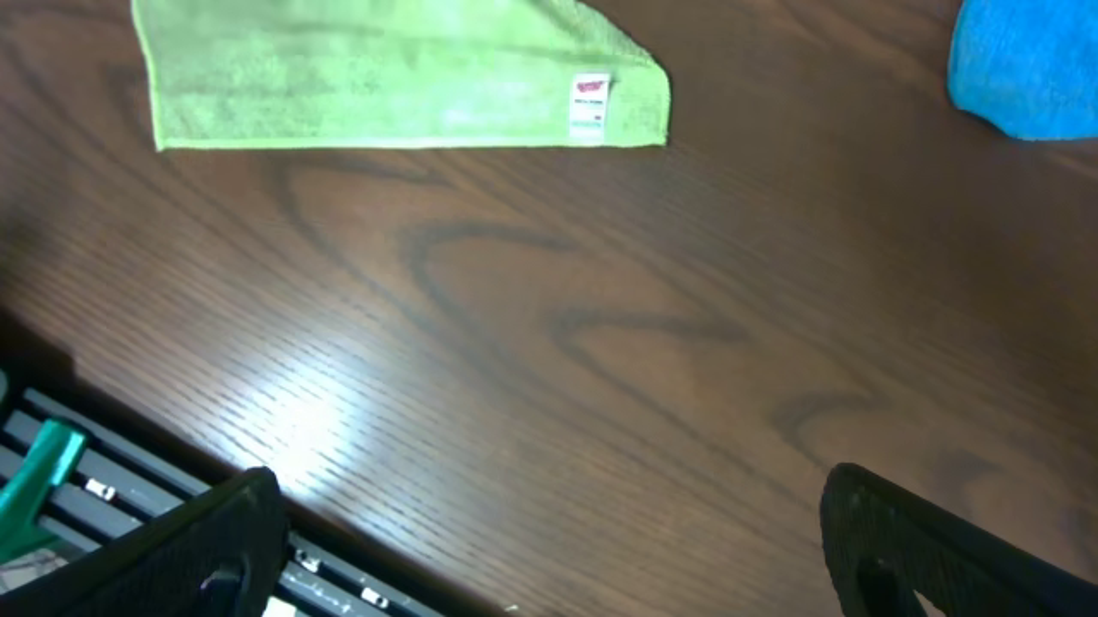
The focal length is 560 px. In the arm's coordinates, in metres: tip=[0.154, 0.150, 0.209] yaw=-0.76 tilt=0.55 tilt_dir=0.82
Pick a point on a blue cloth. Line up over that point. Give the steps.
Blue cloth: pixel (1023, 57)
Going straight down, the gripper lands at: (546, 414)
Error right in the picture ≈ 0.278 m
Error up in the picture ≈ 0.209 m
Picture right, in the arm's axes = (cos(yaw), sin(yaw)) = (cos(-0.76), sin(-0.76)) = (0.725, -0.689)
Picture up, in the arm's axes = (-sin(yaw), cos(yaw)) = (0.689, 0.725)
Move = error right * picture right + error up * picture up = 0.278 * (0.725, -0.689) + 0.209 * (0.689, 0.725) = (0.346, -0.040) m
Goal = tip + move = (0.154, 0.150) + (0.346, -0.040) = (0.500, 0.110) m
Length of the move = sqrt(0.346^2 + (-0.040)^2) = 0.348 m
Lined up already (within 0.02 m)? 0.348 >= 0.02, so no
